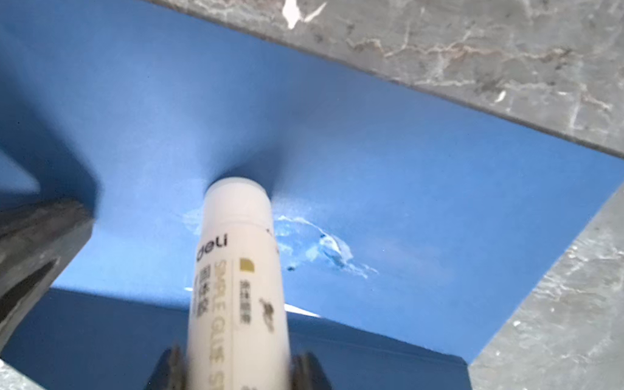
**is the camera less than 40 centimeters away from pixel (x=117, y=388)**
yes

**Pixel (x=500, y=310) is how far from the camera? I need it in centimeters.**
20.5 centimeters

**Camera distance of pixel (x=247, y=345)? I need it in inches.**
3.6 inches

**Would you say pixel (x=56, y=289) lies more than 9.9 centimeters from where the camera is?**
yes

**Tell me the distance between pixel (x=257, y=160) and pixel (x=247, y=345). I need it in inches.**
2.3 inches

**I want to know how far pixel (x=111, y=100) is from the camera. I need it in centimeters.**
11.3 centimeters

